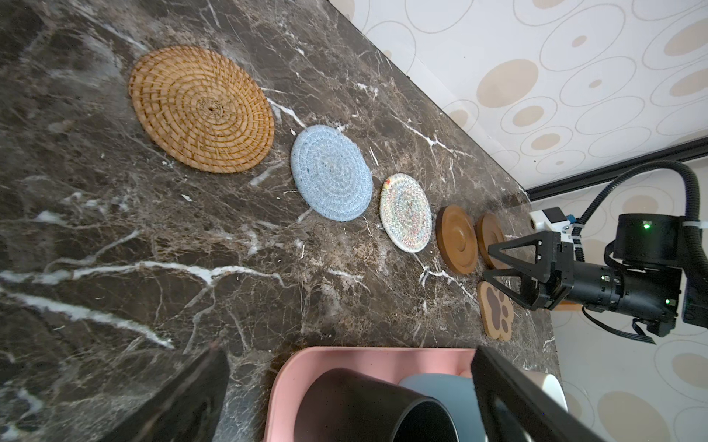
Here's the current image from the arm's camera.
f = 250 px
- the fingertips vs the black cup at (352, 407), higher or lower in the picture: higher
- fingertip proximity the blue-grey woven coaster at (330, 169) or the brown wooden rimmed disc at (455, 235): the blue-grey woven coaster
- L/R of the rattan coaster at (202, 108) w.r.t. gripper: left
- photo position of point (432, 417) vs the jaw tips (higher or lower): lower
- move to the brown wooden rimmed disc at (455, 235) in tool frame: 17.9 centimeters to the right, 11.6 centimeters down, 29.5 centimeters forward
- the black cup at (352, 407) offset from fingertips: 0.3 centimeters to the right, 9.6 centimeters down, 3.8 centimeters forward
